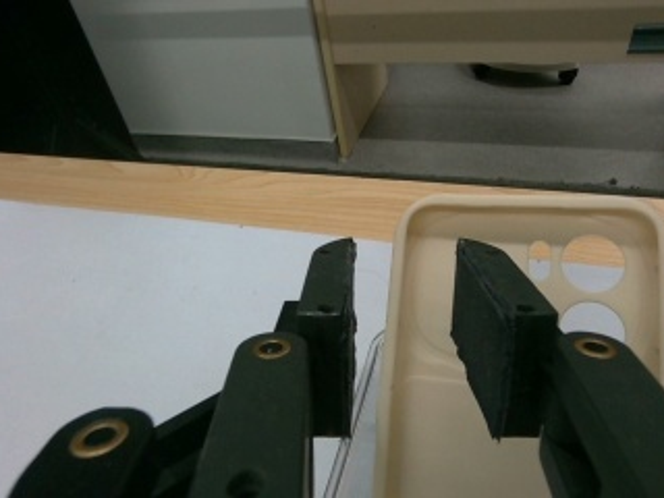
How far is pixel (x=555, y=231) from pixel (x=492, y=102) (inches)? Around 68.0 inches.
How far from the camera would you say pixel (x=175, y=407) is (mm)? Somewhere near 227 millimetres.
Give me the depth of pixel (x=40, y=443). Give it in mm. Maybe 227 millimetres.
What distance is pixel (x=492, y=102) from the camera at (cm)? 167.7 centimetres or so.
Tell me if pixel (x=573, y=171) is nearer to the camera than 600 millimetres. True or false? false
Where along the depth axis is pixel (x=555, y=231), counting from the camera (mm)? Roughly 137 millimetres from the viewpoint.
